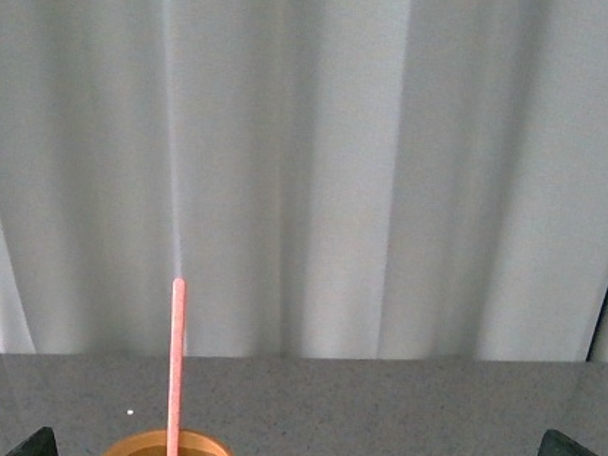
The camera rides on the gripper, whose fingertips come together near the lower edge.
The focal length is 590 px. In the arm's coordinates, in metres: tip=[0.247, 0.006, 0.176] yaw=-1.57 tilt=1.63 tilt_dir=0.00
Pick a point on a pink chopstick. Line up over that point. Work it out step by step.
Pink chopstick: pixel (175, 395)
Going straight down, the gripper lands: below the picture
Error right in the picture ≈ -0.049 m
Error up in the picture ≈ 0.201 m
Picture right, in the arm's axes = (cos(yaw), sin(yaw)) = (cos(-1.57), sin(-1.57)) = (0.001, -1.000)
Picture up, in the arm's axes = (-sin(yaw), cos(yaw)) = (1.000, 0.001)
Move = error right × picture right + error up × picture up = -0.049 × (0.001, -1.000) + 0.201 × (1.000, 0.001) = (0.201, 0.049) m
Goal = tip + move = (0.247, 0.006) + (0.201, 0.049) = (0.448, 0.055) m
Length of the move = √(0.201² + 0.049²) = 0.207 m
Lined up before the move (within 0.02 m)? 0.207 ≥ 0.02, so no
